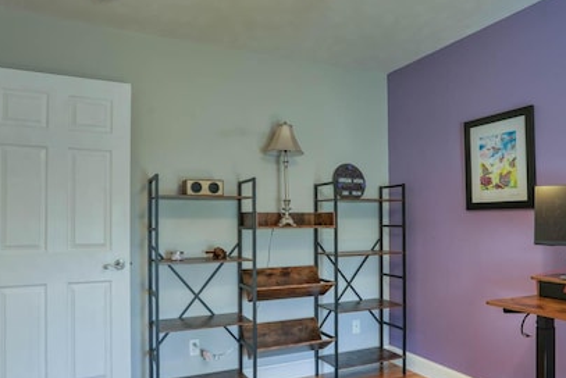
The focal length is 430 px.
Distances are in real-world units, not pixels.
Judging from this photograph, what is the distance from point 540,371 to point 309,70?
255cm

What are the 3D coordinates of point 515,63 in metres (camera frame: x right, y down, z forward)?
(1.45, -0.78, 2.77)

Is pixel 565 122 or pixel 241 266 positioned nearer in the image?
pixel 565 122

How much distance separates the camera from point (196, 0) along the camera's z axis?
2548 mm

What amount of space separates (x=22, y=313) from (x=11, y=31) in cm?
166

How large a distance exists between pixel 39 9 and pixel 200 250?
178 centimetres

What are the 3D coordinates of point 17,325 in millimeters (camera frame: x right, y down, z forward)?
(-1511, 781, 2413)

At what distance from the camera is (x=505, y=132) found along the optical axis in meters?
2.80

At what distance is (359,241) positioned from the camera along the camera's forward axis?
3.60 metres

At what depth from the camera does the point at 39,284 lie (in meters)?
2.48

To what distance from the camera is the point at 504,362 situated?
2713mm

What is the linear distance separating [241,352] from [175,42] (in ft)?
7.31

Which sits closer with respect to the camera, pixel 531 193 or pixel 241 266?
pixel 531 193

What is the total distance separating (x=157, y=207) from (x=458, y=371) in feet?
7.79

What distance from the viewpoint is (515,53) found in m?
2.77

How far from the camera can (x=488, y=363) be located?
281 centimetres

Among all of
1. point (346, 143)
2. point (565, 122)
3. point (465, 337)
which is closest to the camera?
point (565, 122)

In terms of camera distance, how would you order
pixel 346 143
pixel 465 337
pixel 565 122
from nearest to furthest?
pixel 565 122 → pixel 465 337 → pixel 346 143

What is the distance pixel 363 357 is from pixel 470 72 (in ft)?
7.34

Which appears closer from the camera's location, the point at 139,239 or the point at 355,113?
the point at 139,239

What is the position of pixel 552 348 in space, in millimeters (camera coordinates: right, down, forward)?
(1344, 796, 2131)

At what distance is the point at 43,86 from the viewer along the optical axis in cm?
257

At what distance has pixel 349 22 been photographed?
2855 millimetres
